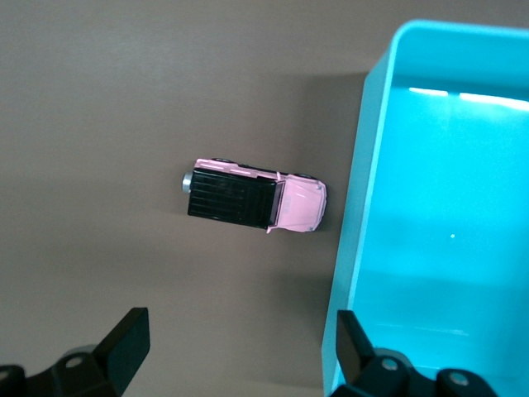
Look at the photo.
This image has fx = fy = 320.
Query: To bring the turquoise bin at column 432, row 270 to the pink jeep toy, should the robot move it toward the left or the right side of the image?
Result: left
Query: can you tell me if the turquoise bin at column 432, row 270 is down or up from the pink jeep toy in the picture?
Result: down
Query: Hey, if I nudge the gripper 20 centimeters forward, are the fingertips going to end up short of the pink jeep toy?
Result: no
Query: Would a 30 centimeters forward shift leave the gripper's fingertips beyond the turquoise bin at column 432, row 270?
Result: yes
